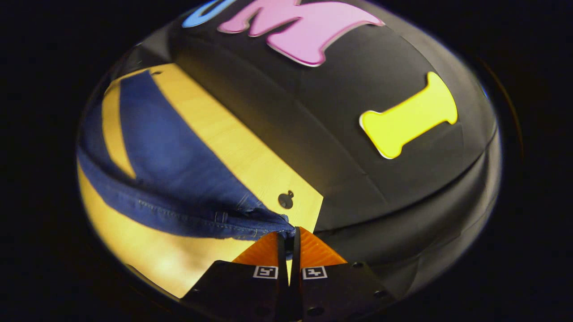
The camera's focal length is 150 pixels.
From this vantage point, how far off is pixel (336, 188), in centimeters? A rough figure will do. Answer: 48 centimeters
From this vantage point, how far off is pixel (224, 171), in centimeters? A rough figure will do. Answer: 33 centimeters
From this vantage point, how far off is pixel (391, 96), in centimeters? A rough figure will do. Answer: 21 centimeters
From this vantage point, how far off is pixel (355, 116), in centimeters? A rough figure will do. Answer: 29 centimeters
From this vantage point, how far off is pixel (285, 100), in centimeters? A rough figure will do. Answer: 32 centimeters
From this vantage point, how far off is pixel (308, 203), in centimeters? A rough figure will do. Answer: 47 centimeters
